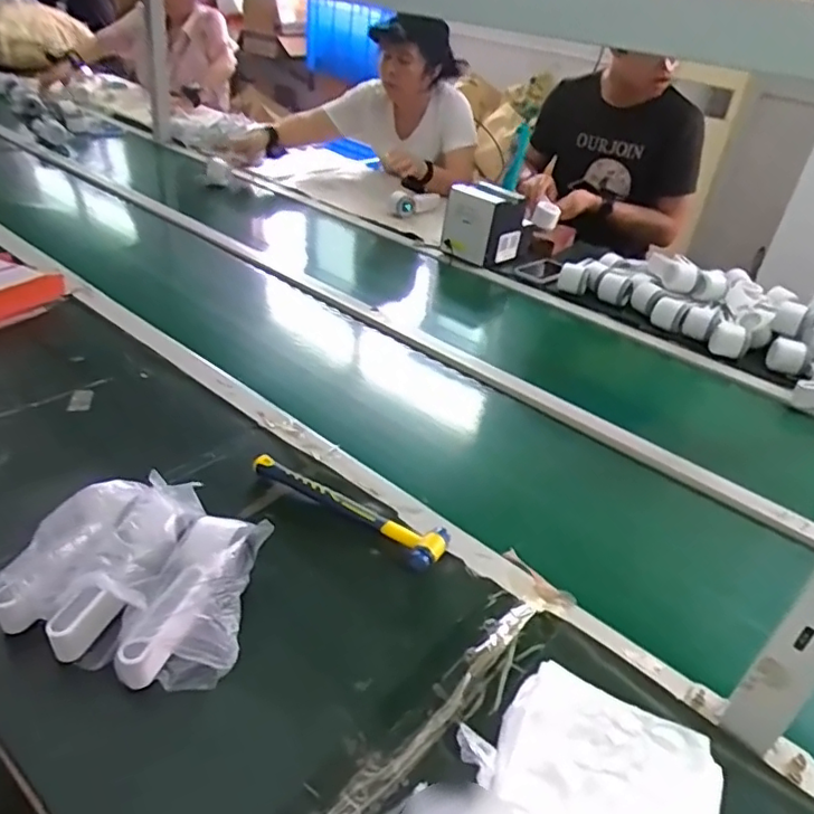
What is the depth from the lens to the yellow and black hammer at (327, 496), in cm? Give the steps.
Opposite edges: (254, 470), (446, 551)
Actual size across the line of sight: about 23.6 cm
Size in pixels = sqrt((446 - 254)^2 + (551 - 470)^2) = 208 px
Focal length: about 640 px
Distance = focal length * actual size / size in pixels = 640 * 23.6 / 208 = 72.6 cm
